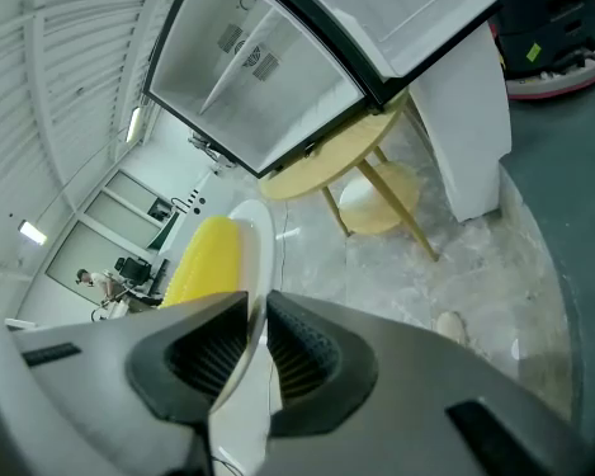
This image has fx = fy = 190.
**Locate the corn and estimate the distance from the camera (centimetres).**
<203, 260>, 12.9 centimeters

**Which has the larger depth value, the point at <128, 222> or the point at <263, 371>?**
The point at <128, 222>.

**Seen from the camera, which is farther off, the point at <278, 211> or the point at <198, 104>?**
The point at <278, 211>.

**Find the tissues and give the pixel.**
No tissues in view, so I can't say.

